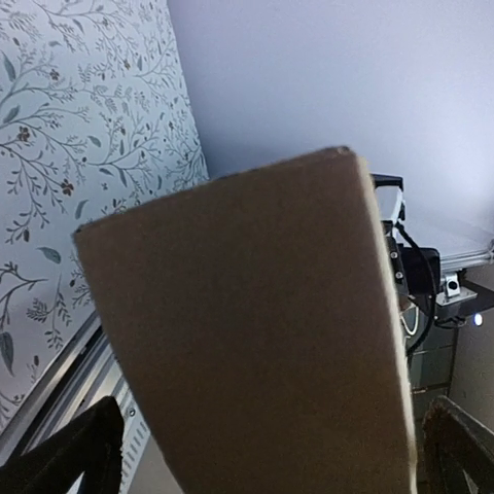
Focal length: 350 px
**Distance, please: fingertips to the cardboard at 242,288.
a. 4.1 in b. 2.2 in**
b.

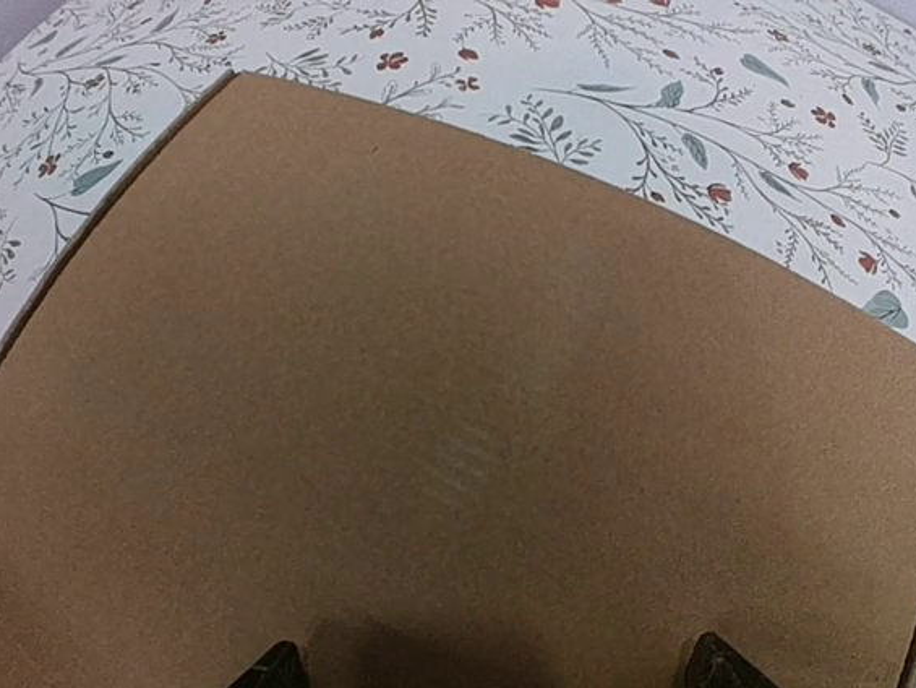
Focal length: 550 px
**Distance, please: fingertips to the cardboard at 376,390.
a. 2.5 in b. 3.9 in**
a.

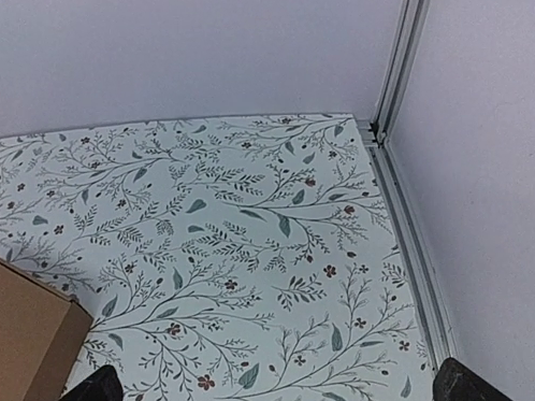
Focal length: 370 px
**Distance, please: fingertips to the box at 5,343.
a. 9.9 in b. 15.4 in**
b.

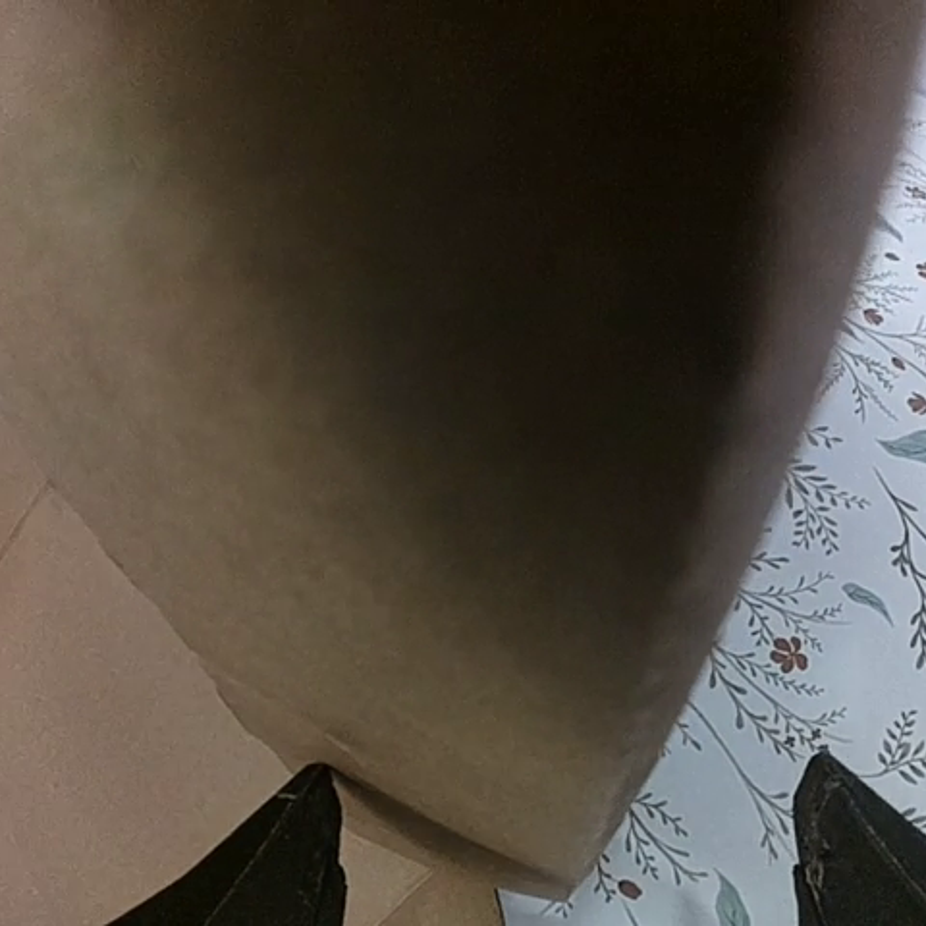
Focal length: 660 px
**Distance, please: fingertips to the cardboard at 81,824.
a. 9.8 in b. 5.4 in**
a.

